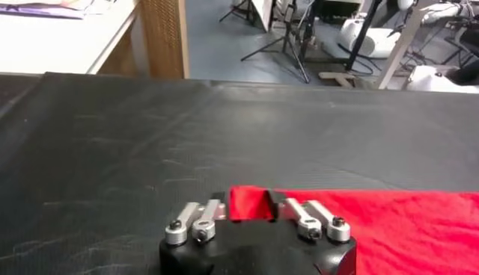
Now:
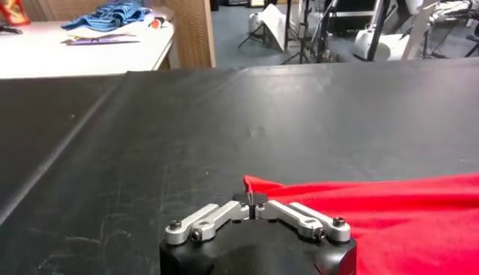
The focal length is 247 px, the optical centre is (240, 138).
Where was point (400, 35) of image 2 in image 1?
[388, 31]
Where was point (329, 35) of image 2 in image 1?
[316, 19]
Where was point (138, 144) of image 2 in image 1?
[17, 246]
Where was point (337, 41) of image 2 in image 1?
[323, 27]
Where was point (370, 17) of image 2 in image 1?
[357, 5]
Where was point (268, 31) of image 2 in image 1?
[252, 8]
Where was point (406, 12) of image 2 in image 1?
[395, 6]
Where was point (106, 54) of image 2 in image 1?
[27, 34]
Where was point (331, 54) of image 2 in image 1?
[316, 41]
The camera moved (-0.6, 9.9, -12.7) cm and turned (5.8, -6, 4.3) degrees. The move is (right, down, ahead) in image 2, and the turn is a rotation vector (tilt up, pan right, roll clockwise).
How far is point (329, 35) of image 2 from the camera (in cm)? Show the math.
Same point in image 1: (316, 19)
Lens distortion: small
With the camera's turn undone = (316, 19) rotated by (-5.8, 6, -4.3) degrees = (333, 39)
Disparity in x = 333 − 329 = 4 px, too small to triangulate
Depth ≈ 348.3 cm
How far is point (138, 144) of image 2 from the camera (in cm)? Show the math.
Same point in image 1: (17, 246)
Lens distortion: small
With the camera's turn undone = (17, 246) rotated by (-5.8, 6, -4.3) degrees = (59, 282)
Disparity in y = 282 − 144 = 138 px
Pixels from centre = 282 − 138 = 144 px
Depth = (focal length × move down − pixels from centre × move ahead) ÷ disparity = (247 × 9.9 − 144 × (-12.7)) ÷ 138 = (2445.3 − (-1828.8)) ÷ 138 = 4274.1 ÷ 138 = 31.0 cm
